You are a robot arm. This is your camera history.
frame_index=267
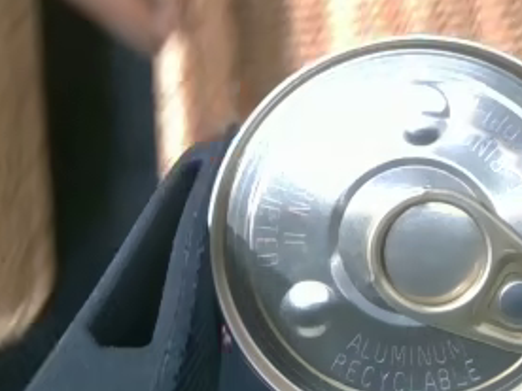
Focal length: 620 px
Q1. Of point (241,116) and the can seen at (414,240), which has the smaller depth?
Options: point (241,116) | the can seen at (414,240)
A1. the can seen at (414,240)

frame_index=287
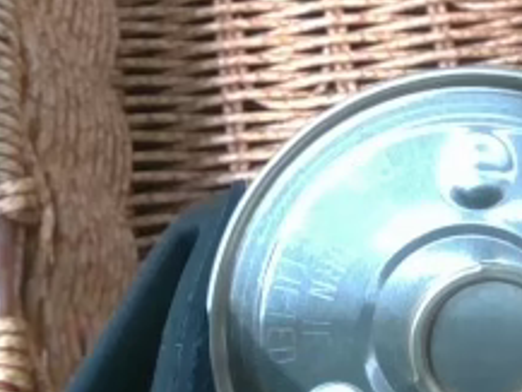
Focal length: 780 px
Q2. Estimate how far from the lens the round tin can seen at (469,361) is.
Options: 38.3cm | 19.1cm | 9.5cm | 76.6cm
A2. 9.5cm

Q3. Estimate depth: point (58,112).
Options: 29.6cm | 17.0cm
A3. 17.0cm

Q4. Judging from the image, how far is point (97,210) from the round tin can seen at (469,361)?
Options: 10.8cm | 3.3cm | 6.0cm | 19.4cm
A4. 10.8cm

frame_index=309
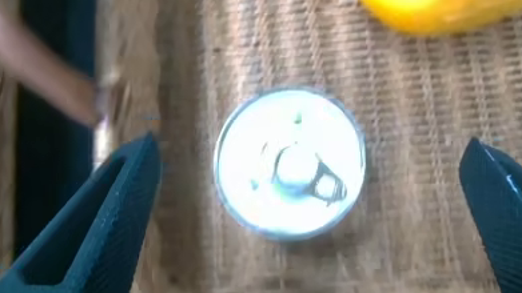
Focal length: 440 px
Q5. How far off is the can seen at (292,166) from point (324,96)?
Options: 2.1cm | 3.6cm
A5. 3.6cm

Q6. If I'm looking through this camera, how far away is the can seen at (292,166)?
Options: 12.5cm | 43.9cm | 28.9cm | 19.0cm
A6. 19.0cm

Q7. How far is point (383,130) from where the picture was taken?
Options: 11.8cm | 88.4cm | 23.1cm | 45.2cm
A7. 23.1cm

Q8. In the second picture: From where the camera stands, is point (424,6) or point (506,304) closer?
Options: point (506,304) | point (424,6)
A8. point (506,304)

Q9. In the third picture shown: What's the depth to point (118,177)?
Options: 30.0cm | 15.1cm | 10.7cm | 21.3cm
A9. 10.7cm

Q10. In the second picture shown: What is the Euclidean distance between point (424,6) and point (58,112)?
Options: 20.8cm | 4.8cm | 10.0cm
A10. 10.0cm

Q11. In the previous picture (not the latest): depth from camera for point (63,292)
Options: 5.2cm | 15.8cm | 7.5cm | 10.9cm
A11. 15.8cm

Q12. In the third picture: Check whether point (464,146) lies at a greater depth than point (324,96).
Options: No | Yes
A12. Yes

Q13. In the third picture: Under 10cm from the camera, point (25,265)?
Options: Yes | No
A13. Yes

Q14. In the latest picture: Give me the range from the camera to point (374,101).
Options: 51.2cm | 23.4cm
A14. 23.4cm

